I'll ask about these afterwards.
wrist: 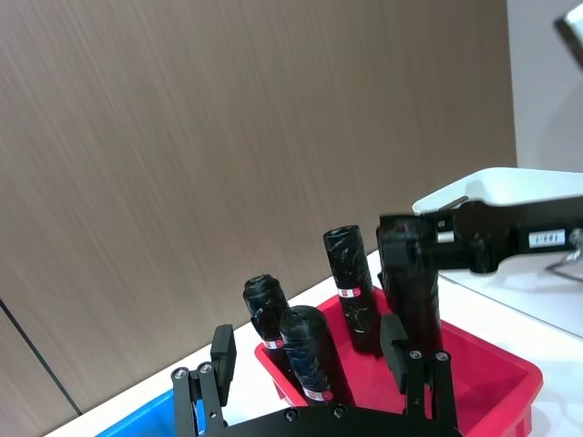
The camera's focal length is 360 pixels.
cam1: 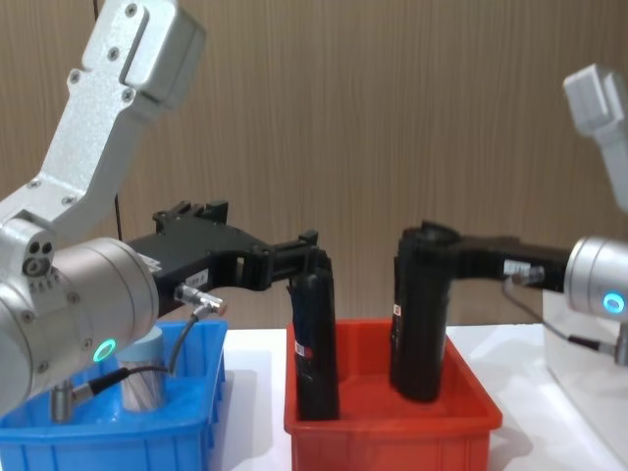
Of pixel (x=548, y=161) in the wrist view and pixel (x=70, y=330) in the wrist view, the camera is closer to pixel (x=70, y=330) in the wrist view.
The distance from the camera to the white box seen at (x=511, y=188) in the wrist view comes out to 601 millimetres.
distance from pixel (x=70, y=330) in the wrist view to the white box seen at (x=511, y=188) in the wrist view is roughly 717 millimetres
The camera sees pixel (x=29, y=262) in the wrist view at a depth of 462 millimetres.
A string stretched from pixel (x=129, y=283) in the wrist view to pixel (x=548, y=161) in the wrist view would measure 884 millimetres.
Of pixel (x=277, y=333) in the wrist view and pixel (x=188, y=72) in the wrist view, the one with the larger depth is pixel (x=188, y=72) in the wrist view.
